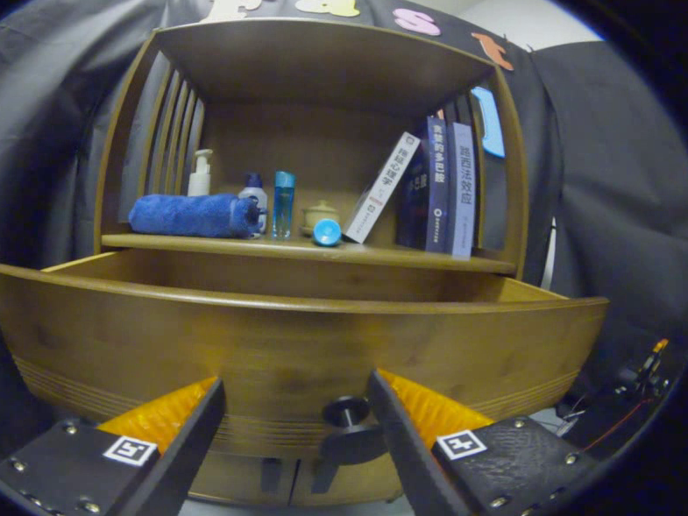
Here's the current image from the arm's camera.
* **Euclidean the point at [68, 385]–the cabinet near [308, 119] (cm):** 70.8
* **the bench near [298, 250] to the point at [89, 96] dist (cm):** 81.0
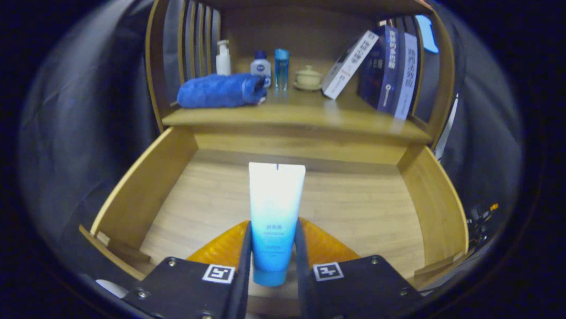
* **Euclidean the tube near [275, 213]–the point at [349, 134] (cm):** 27.2
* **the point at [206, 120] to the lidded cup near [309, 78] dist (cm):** 31.4
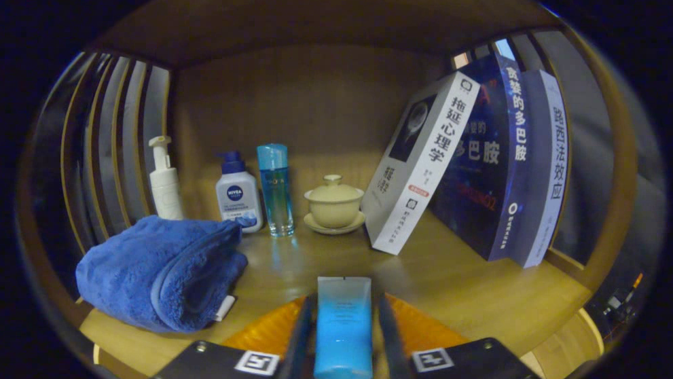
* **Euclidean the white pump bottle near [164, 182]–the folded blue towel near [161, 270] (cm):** 20.1
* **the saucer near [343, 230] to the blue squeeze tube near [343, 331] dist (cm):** 18.5
